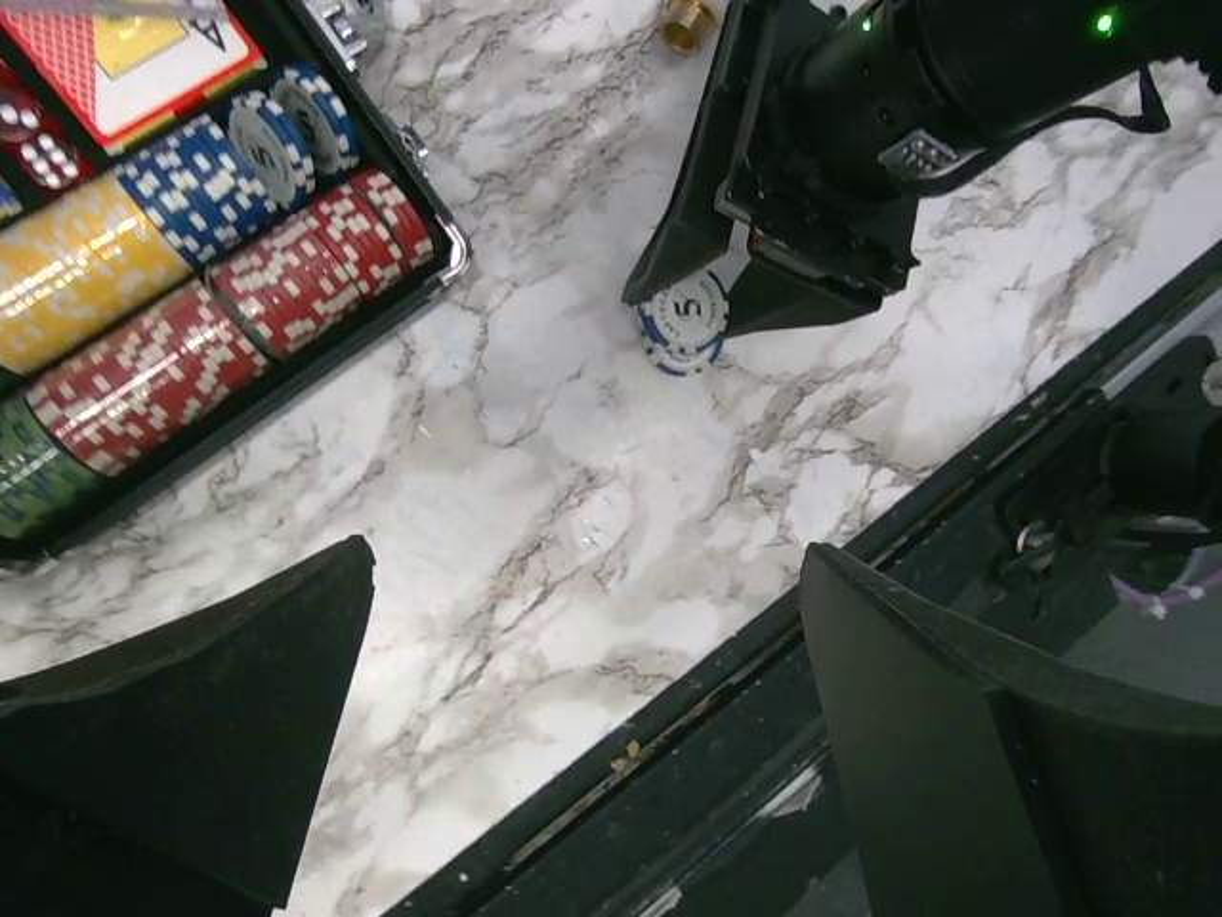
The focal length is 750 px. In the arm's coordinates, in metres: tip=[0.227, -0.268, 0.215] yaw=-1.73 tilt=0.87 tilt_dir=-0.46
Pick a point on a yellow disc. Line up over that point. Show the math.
Yellow disc: pixel (86, 258)
Going straight down, the gripper lands at: (454, 487)
Error right in the picture ≈ -0.125 m
Error up in the picture ≈ 0.083 m
Picture right, in the arm's axes = (cos(yaw), sin(yaw)) = (cos(-1.73), sin(-1.73)) = (-0.159, -0.987)
Picture up, in the arm's axes = (-sin(yaw), cos(yaw)) = (0.987, -0.159)
Move = error right · picture right + error up · picture up = -0.125 · (-0.159, -0.987) + 0.083 · (0.987, -0.159) = (0.102, 0.110) m
Target = tip + move = (0.227, -0.268) + (0.102, 0.110) = (0.329, -0.158) m
Distance to move = √(0.102² + 0.110²) = 0.150 m
Lined up to begin with (within 0.02 m)? 0.150 ≥ 0.02, so no
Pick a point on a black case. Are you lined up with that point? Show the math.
Black case: pixel (281, 46)
Going straight down, the gripper lands at: (454, 487)
Error right in the picture ≈ -0.065 m
Error up in the picture ≈ 0.165 m
Picture right, in the arm's axes = (cos(yaw), sin(yaw)) = (cos(-1.73), sin(-1.73)) = (-0.159, -0.987)
Picture up, in the arm's axes = (-sin(yaw), cos(yaw)) = (0.987, -0.159)
Move = error right · picture right + error up · picture up = -0.065 · (-0.159, -0.987) + 0.165 · (0.987, -0.159) = (0.173, 0.038) m
Target = tip + move = (0.227, -0.268) + (0.173, 0.038) = (0.400, -0.230) m
Distance to move = √(0.173² + 0.038²) = 0.177 m
Lined up (within 0.02 m)? 0.177 ≥ 0.02, so no
